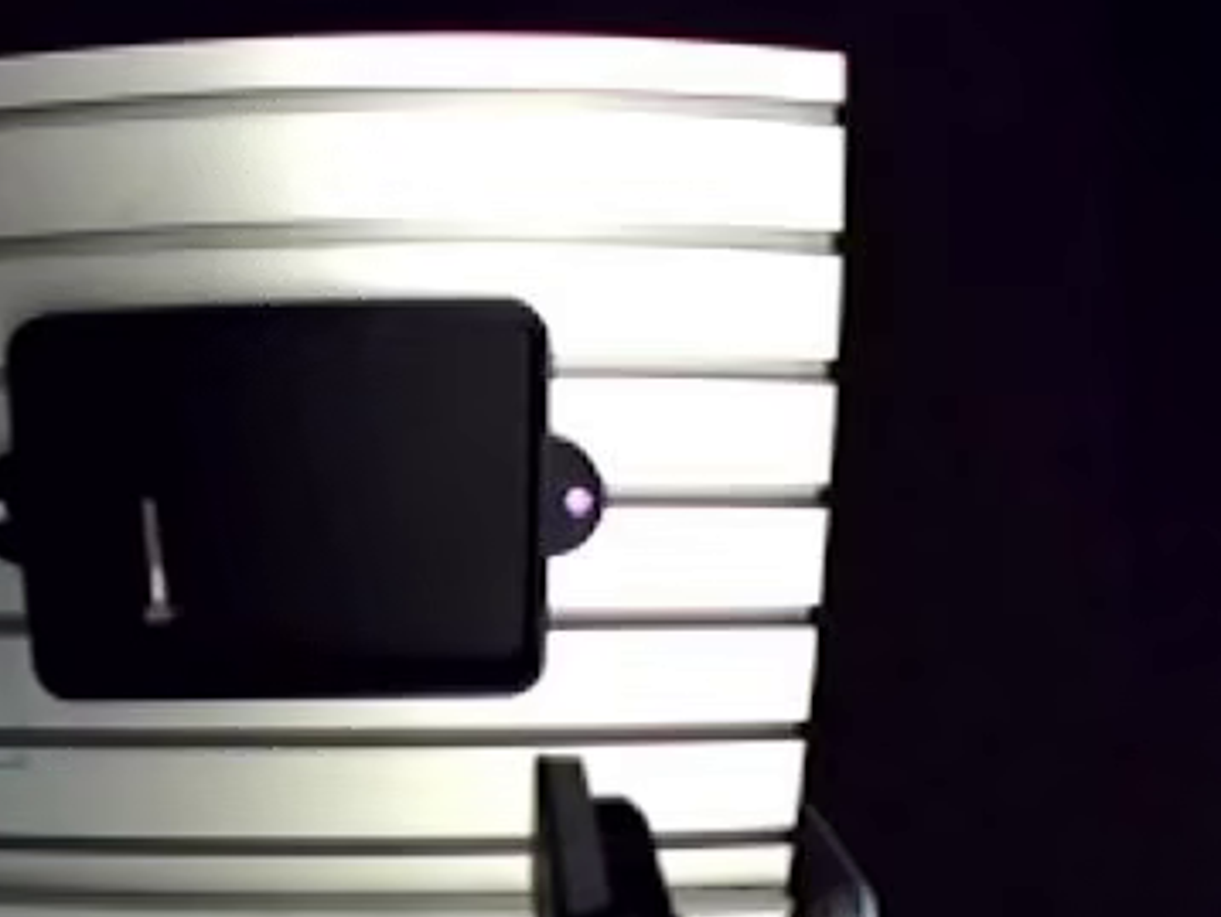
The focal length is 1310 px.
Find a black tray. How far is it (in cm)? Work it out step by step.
Pixel: (335, 472)
Edges: (282, 305), (286, 697)
Span in the image = √((286 - 282)² + (697 - 305)²) = 392 px
Actual span ≈ 15.0 cm
Distance from the camera = focal length · actual span / span in the image = 1310 · 15.0 / 392 = 50.1 cm
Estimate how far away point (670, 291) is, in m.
0.47
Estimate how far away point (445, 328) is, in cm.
47.0
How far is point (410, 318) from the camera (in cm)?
46.8
